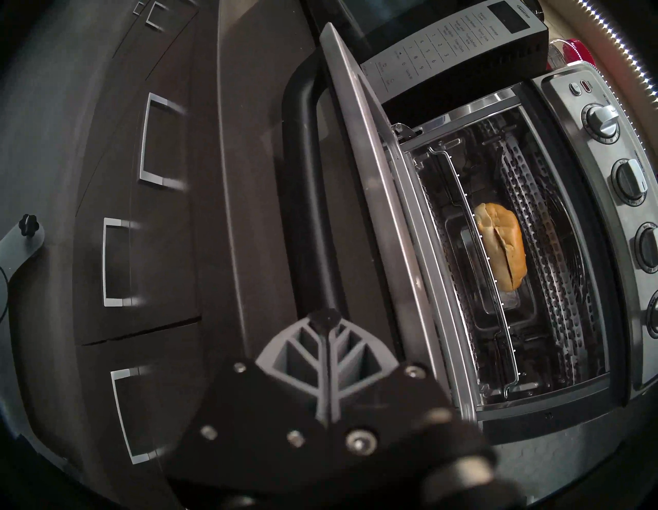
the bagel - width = 1.6 inches
